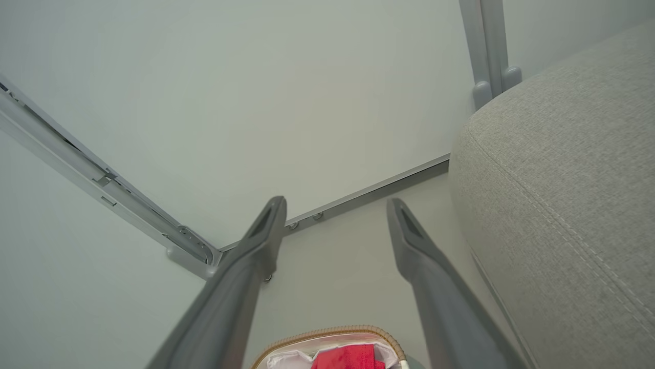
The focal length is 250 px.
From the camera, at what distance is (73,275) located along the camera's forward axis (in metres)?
0.506

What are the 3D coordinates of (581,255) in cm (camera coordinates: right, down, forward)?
(19.3, 5.4, 18.1)

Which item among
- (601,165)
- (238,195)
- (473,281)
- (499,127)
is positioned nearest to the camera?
(601,165)

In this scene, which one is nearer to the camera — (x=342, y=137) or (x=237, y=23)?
(x=237, y=23)

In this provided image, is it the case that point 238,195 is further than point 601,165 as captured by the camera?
Yes

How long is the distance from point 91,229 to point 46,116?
317 mm

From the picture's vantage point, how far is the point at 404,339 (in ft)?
1.602

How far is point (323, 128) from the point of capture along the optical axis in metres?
0.630

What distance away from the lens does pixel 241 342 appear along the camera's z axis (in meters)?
0.067

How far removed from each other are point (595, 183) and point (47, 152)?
93.3cm

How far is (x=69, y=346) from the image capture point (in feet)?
1.495

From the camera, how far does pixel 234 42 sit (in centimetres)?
51.1

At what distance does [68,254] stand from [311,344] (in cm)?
54.8

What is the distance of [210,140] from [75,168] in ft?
1.099

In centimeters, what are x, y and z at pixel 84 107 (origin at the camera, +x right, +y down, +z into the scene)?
(-58.5, -18.6, 58.1)

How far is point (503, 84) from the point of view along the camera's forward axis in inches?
21.98

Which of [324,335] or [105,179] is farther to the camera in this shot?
[105,179]

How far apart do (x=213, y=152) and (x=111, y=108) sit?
9.88 inches

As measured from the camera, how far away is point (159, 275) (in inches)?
26.33

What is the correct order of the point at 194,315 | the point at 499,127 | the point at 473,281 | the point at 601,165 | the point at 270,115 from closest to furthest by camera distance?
the point at 194,315 → the point at 601,165 → the point at 499,127 → the point at 473,281 → the point at 270,115

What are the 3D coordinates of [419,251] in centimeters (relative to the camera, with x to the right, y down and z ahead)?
(2.9, 2.1, 7.9)

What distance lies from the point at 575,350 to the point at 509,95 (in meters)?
0.288

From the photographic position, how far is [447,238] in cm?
59.0
